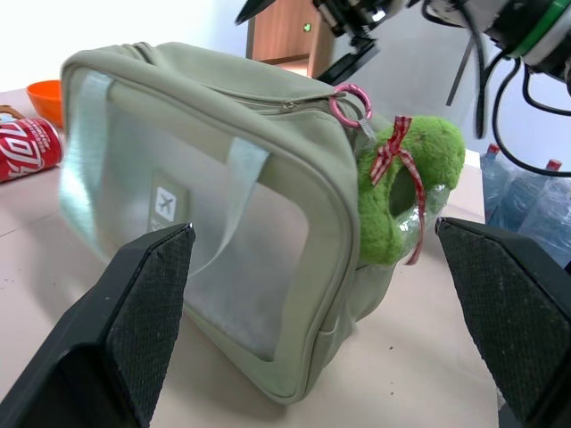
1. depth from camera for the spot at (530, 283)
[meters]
0.065m.
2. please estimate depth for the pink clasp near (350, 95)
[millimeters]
182mm.
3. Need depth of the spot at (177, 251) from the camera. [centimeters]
9.0cm.
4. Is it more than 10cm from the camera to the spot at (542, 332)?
No.
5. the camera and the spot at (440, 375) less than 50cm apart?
Yes.
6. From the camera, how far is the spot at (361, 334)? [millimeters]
259mm.
